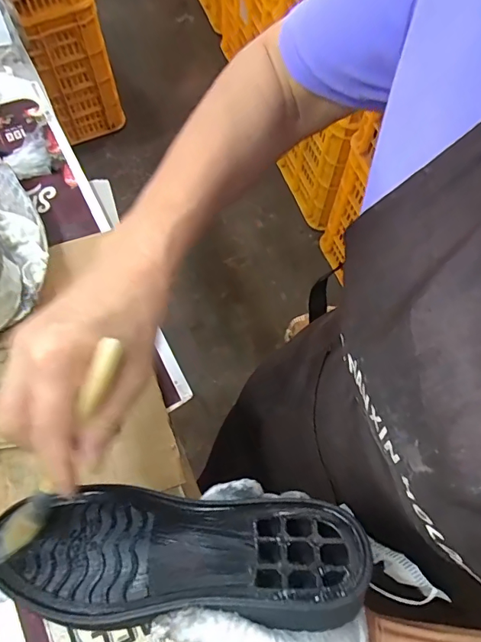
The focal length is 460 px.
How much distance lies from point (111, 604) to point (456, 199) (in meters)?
0.252

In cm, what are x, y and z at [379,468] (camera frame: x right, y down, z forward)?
(10.2, 10.9, 32.3)

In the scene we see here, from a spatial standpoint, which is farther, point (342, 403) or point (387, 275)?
point (342, 403)

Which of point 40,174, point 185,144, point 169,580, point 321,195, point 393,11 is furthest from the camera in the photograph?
point 321,195

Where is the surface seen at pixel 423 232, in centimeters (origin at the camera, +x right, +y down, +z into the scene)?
(8.7, -4.0, 22.5)

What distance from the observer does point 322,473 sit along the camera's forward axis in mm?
360

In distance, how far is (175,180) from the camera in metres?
0.301

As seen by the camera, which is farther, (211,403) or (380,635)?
(211,403)

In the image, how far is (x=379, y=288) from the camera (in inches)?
9.63

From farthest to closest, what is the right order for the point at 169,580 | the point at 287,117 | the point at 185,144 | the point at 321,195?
the point at 321,195 > the point at 287,117 > the point at 185,144 > the point at 169,580

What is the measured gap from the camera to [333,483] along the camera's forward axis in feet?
1.146

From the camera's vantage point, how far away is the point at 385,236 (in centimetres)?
25.0

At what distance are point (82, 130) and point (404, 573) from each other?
161.0 cm

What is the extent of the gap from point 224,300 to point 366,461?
1.024m

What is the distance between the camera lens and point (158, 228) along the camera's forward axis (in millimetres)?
273

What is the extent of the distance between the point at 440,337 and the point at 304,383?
0.230m

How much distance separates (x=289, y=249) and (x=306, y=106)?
1.087 m

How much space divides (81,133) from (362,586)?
1649mm

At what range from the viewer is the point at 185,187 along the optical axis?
29.4 centimetres

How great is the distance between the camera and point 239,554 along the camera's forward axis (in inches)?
8.75

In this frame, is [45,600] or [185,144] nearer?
[45,600]

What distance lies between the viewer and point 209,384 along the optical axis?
1179 millimetres

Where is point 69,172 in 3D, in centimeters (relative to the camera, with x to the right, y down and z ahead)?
(-18.3, -15.4, 50.4)
